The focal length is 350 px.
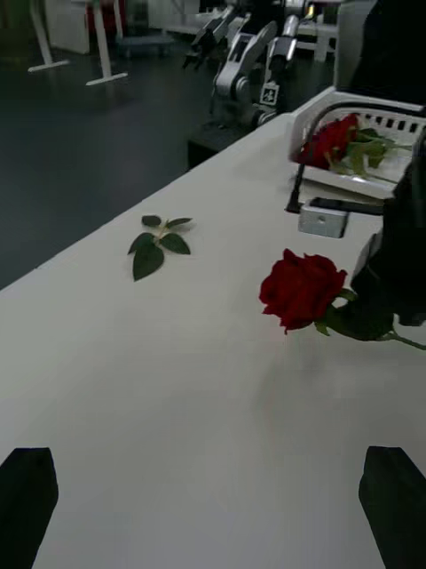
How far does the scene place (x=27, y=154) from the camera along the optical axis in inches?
103.30

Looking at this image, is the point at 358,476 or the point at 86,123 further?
the point at 86,123

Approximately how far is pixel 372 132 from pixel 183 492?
2.628 feet

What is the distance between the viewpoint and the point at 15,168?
245.1cm

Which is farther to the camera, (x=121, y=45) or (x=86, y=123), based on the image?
(x=121, y=45)

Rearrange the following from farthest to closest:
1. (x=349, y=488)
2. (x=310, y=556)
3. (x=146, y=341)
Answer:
(x=146, y=341) > (x=349, y=488) > (x=310, y=556)

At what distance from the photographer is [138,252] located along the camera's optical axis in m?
0.522

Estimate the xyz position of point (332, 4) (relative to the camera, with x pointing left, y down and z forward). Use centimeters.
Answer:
(-86.6, -200.0, 246.0)

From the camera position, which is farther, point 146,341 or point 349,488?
point 146,341

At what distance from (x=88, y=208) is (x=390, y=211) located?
6.810 feet

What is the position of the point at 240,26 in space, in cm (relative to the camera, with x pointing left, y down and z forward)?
(-17.1, -148.0, 197.0)

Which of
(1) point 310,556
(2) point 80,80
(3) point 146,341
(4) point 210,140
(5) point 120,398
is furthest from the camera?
(2) point 80,80

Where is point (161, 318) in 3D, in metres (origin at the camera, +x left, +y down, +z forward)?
(0.063, 0.043, 0.441)

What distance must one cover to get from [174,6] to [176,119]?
363.0 centimetres

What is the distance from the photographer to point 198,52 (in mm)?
1956

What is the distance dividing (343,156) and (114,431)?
65.9 cm

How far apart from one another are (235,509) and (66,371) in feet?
0.738

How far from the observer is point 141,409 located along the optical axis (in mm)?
353

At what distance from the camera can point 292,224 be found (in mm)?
602

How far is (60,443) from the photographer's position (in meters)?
0.327

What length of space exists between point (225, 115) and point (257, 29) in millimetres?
501

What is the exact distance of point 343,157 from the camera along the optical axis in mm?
704

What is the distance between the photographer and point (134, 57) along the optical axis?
195.96 inches
